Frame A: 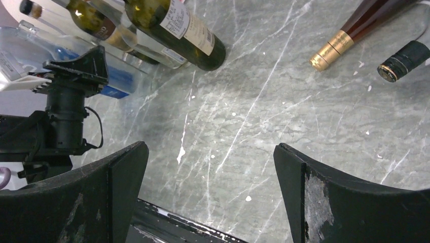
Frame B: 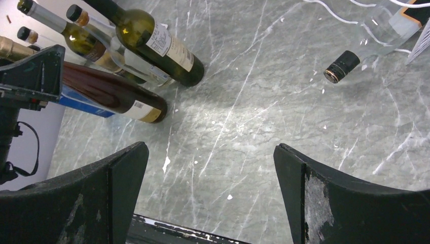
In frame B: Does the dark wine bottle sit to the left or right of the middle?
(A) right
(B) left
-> B
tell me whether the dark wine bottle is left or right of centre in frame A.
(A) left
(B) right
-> B
